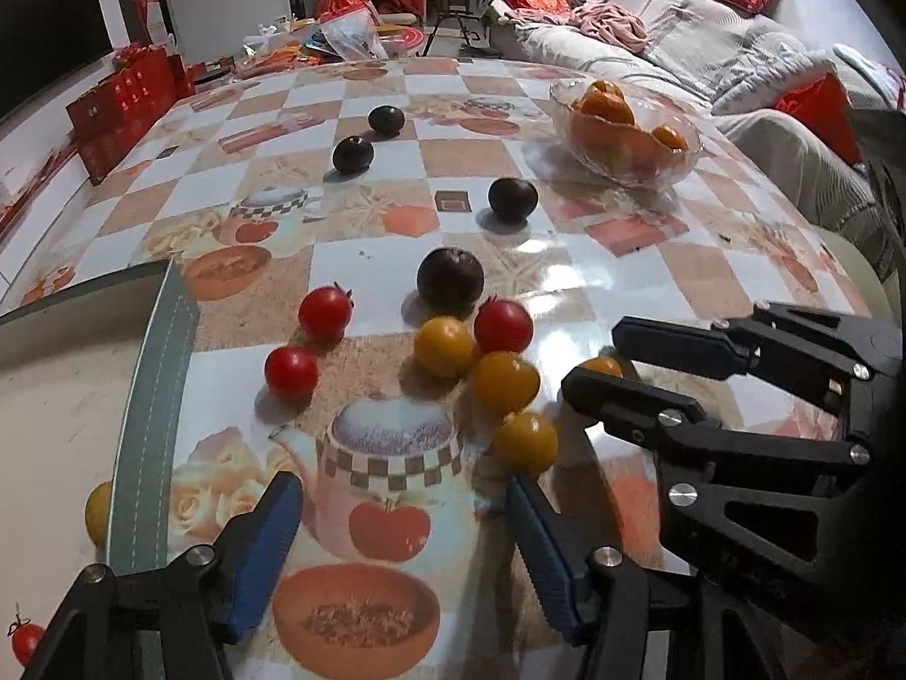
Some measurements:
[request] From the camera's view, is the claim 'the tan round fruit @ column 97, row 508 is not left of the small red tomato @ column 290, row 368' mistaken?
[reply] Yes
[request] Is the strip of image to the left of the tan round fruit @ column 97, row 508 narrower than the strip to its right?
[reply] Yes
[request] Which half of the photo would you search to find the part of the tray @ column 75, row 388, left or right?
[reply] Left
